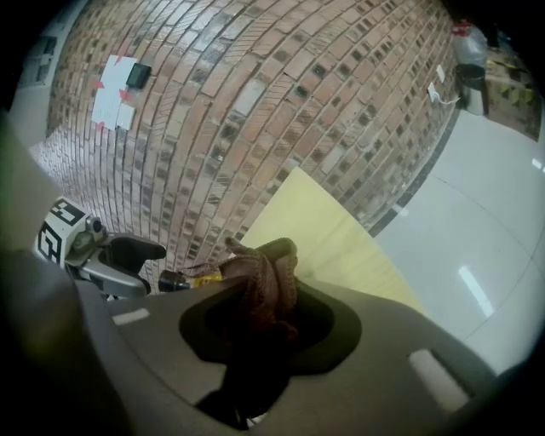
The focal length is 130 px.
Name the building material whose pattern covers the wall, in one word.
Brick
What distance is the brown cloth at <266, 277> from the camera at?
3.2 inches, roughly.
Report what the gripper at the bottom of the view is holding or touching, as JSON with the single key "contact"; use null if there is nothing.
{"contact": "crumpled brownish cloth-like item"}
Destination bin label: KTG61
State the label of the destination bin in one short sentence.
The destination bin label is KTG61.
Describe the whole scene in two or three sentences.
A wide-angle view looks past grey and dark gripper parts, with a crumpled brownish cloth-like item resting at the dark part in the lower middle. Behind it are a pale yellow flat surface and a brick-patterned wall with white sheets fixed to it by red tape. A shiny pale tiled floor is on the right, and a metallic device with a black-and-white square marker is on the left.
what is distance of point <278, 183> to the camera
Estimated at 19.2 inches.
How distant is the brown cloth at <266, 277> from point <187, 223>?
The distance is about 24.3 inches.
